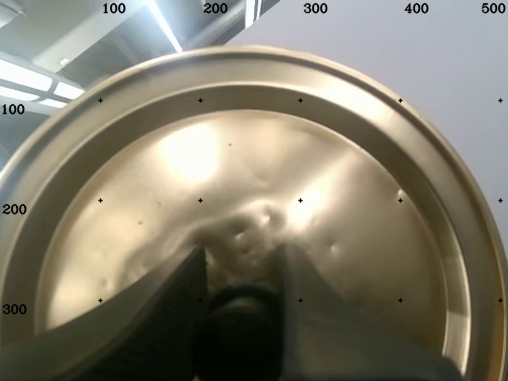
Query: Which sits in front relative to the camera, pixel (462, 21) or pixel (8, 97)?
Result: Pretty sure it's pixel (462, 21).
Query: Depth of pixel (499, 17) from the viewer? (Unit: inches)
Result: Roughly 16.1 inches.
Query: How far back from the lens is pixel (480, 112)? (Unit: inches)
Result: Maybe 16.4 inches.
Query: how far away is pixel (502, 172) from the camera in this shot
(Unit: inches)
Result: I'd say 16.8 inches.
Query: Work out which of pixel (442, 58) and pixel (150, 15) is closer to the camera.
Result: That's pixel (442, 58).
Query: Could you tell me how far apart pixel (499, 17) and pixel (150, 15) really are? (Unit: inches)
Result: I get 22.5 inches.
